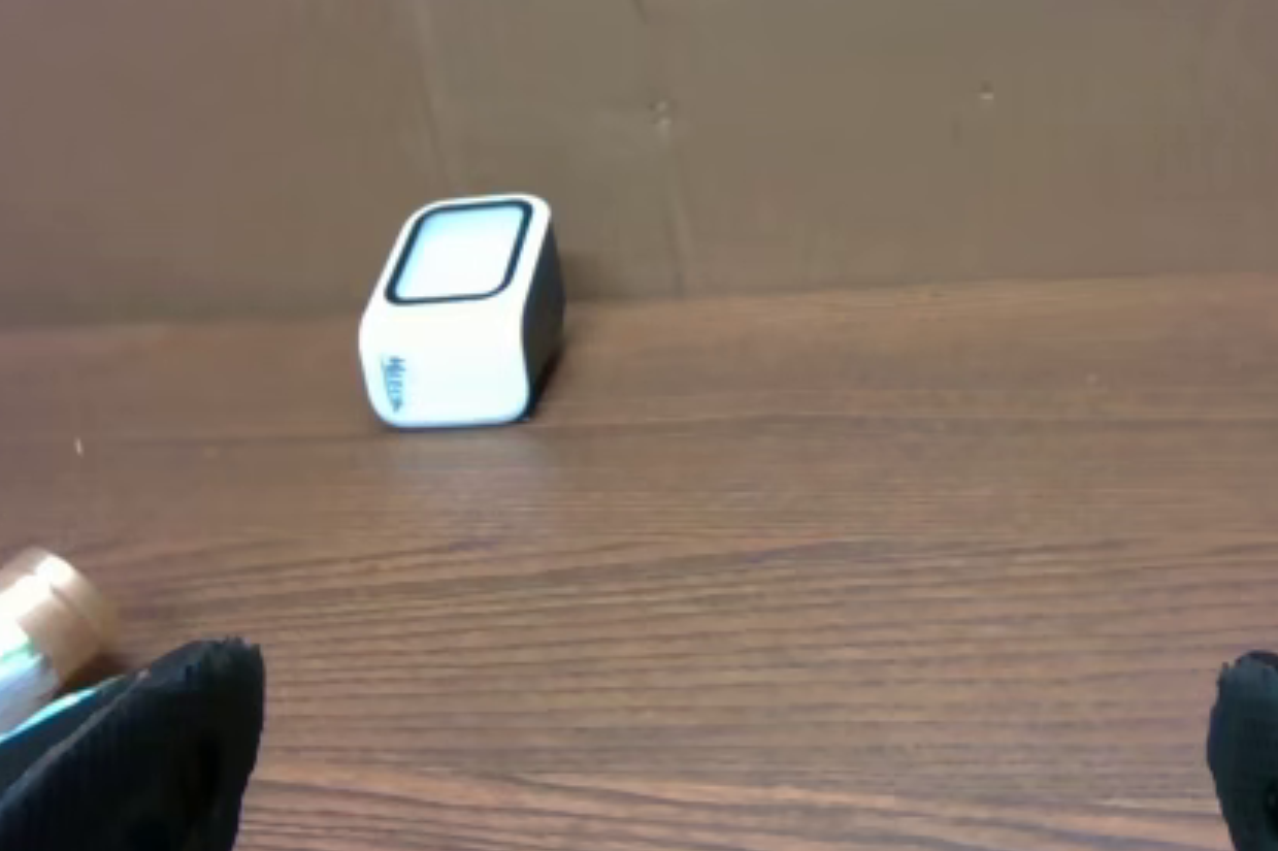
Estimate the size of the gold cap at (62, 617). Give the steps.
Real size ~ 4.5 cm
Edges: (9, 565), (97, 652)
Size in the image = sqrt((97 - 9)**2 + (652 - 565)**2) = 124 px
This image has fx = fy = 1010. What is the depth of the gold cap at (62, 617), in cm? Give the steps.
Distance = focal length * real size / size in the image = 1010 * 4.5 / 124 = 36.7 cm
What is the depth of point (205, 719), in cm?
8.6
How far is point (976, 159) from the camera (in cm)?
59.7
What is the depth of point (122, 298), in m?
0.750
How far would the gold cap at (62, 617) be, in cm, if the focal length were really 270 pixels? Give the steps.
Distance = focal length * real size / size in the image = 270 * 4.5 / 124 = 9.8 cm
